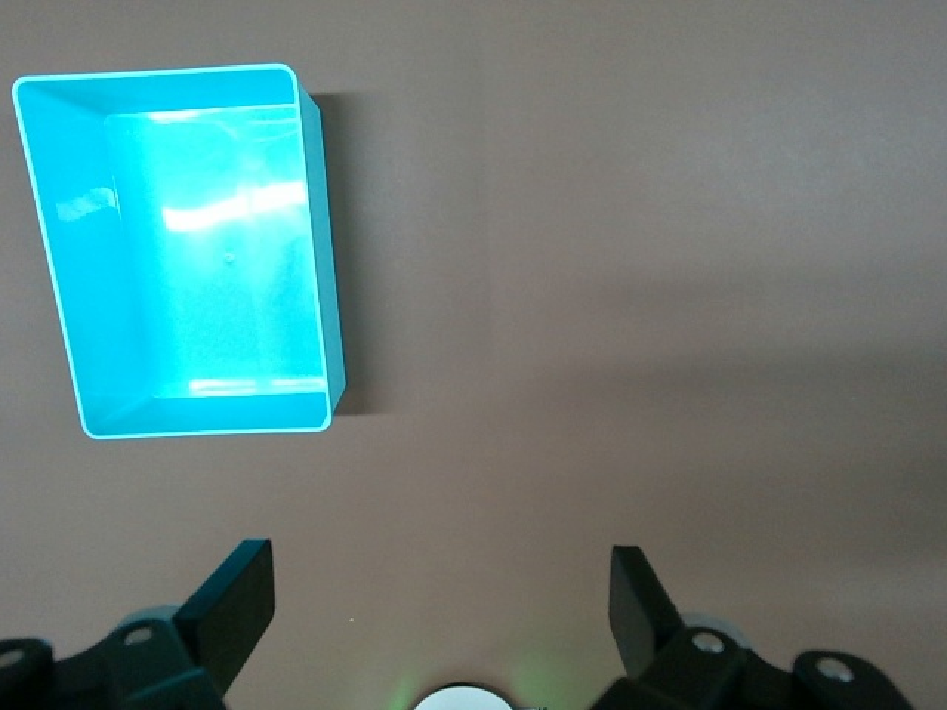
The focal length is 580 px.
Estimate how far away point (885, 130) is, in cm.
57.0
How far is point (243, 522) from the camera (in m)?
0.67
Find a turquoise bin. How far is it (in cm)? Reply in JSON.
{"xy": [179, 178], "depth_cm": 58.6}
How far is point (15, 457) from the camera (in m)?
0.66
